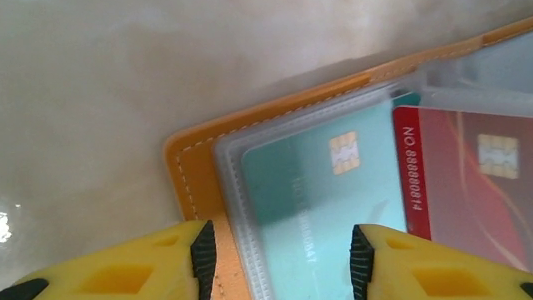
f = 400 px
[INFO] the teal card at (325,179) offset from gripper (L/R): 0.5 inches right
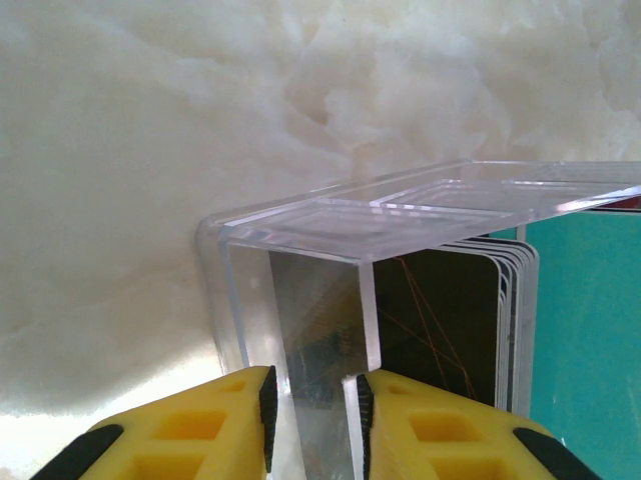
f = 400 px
[INFO] the teal credit card offset from gripper (L/R): 3.0 inches right
